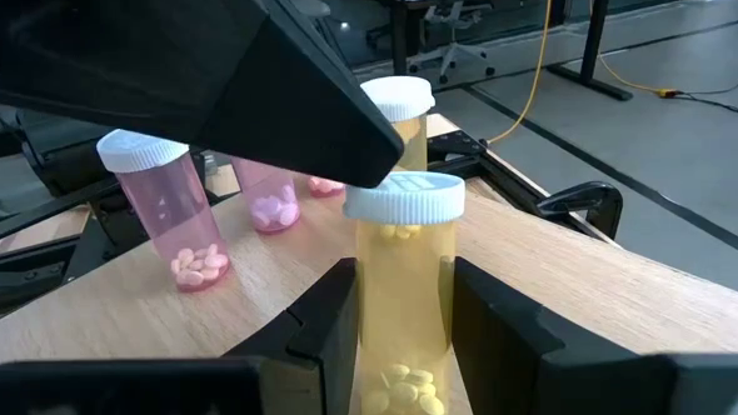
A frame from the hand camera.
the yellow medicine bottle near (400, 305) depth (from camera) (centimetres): 9.1
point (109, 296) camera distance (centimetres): 15.6
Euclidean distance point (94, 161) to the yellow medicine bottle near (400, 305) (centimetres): 33.3
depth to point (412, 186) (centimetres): 8.8
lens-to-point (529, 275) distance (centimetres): 14.2
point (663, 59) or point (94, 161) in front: point (94, 161)
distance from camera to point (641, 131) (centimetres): 218.9
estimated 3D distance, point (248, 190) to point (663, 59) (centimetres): 374.4
